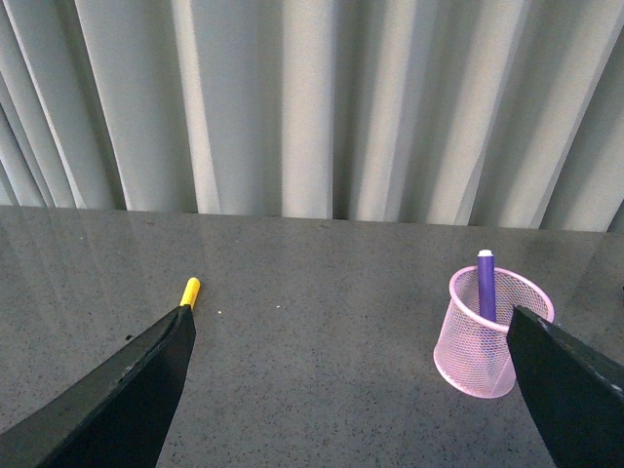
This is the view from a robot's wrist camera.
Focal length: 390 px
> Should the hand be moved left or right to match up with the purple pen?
right
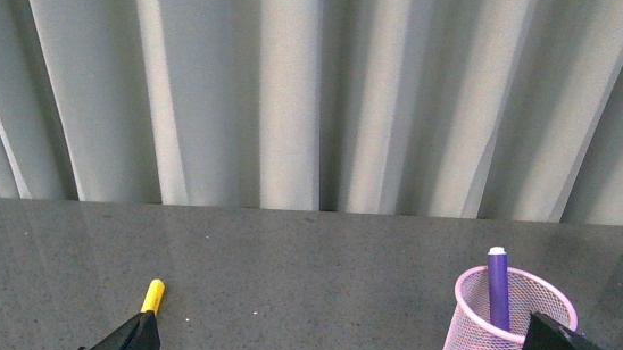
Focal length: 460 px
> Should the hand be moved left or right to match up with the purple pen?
right
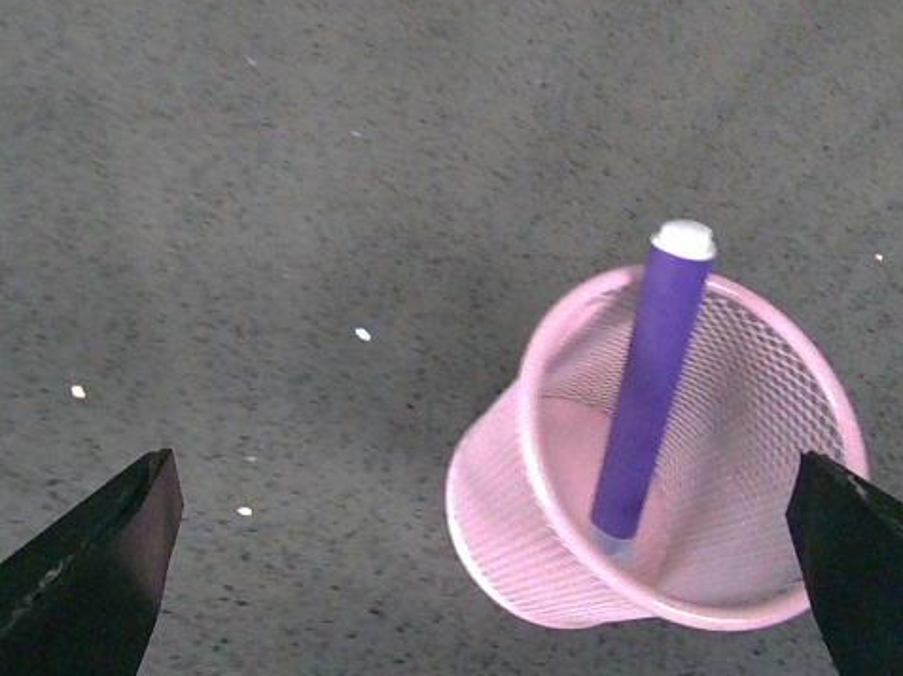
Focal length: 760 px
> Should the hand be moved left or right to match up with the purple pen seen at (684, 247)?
right
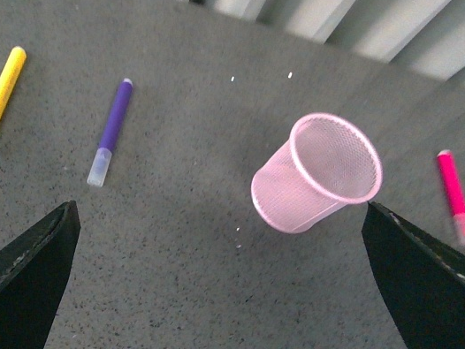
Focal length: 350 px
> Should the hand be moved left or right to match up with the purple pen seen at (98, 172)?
left
